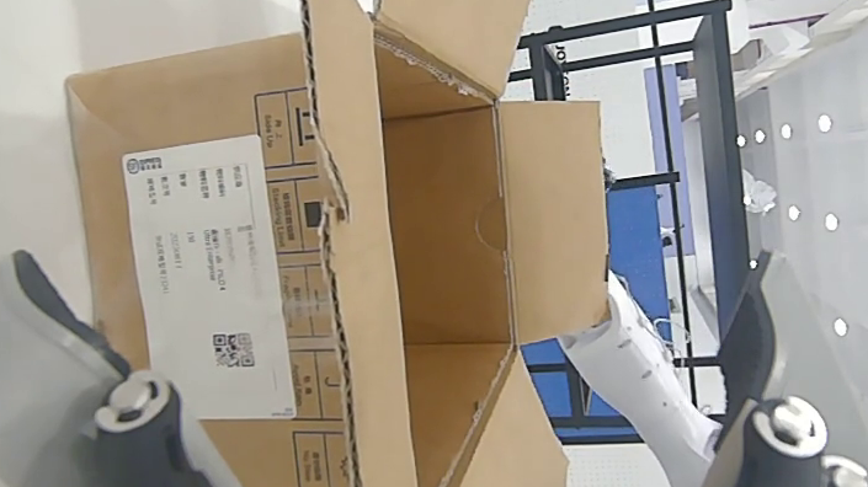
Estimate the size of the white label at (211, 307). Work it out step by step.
Physical size ≈ 12.7 cm
Endpoints: (189, 144), (227, 418)
Size in the image = √((227 − 189)² + (418 − 144)²) = 277 px
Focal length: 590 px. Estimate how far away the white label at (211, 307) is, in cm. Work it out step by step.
Depth = focal length × physical size ÷ size in the image = 590 × 12.7 ÷ 277 = 27.1 cm
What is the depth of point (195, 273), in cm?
26.8
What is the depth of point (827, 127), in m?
5.580
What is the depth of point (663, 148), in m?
3.211
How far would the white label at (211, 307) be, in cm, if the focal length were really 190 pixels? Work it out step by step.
Depth = focal length × physical size ÷ size in the image = 190 × 12.7 ÷ 277 = 8.7 cm
